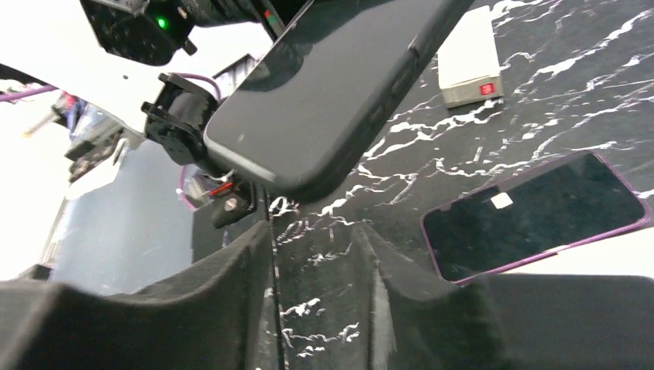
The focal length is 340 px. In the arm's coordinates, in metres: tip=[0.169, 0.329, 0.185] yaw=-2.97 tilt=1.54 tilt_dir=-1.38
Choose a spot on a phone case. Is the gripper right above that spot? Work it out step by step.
Phone case: pixel (638, 223)
Going straight down, the gripper lands at: (309, 227)
Gap right in the image ≈ 0.162 m
Gap up in the image ≈ 0.038 m
Image right, in the arm's axes = (cos(yaw), sin(yaw)) = (cos(-2.97), sin(-2.97)) = (-0.985, -0.171)
Image up, in the arm's axes = (-sin(yaw), cos(yaw)) = (0.171, -0.985)
Move = gap right × image right + gap up × image up = 0.162 × (-0.985, -0.171) + 0.038 × (0.171, -0.985) = (-0.153, -0.065) m
New position = tip + move = (0.169, 0.329) + (-0.153, -0.065) = (0.016, 0.264) m
Length of the move = √((-0.153)² + (-0.065)²) = 0.166 m
Lined up (within 0.02 m)? 0.166 ≥ 0.02, so no
